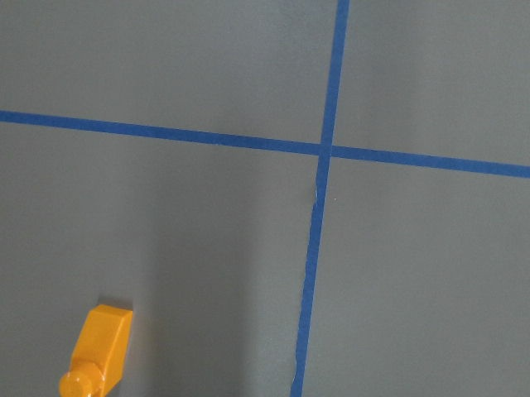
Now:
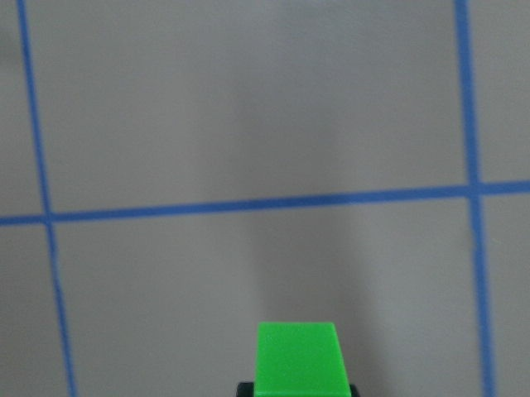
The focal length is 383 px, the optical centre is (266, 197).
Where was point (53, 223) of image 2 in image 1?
out of view
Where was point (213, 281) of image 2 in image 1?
[63, 202]
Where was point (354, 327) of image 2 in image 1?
[196, 266]
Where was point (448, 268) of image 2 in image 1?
[291, 220]
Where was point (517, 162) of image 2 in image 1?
[365, 133]
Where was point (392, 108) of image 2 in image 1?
[268, 63]
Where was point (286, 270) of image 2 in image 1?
[141, 201]
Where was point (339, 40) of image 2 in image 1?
out of view
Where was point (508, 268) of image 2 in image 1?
[342, 227]
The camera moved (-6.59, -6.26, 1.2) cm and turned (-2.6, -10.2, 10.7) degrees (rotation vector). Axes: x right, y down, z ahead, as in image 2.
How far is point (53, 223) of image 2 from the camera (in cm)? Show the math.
In image 1: out of view, so can't triangulate
Depth ≈ 38.7 cm
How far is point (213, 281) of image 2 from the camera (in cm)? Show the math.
In image 1: (63, 202)
Lens distortion: small
Corrected for the turn = (63, 202) rotated by (2.6, 10.2, -10.7) degrees = (146, 214)
Shift in x = 146 - 213 = -67 px
Pixels from centre = 146 - 266 = -120 px
Depth = (focal length × move right - pixels from centre × move ahead) / shift = (383 × (-6.59) - (-120) × 1.2) / (-67) = (-2523.97 - (-144)) / (-67) = -2379.97 / (-67) = 35.5 cm
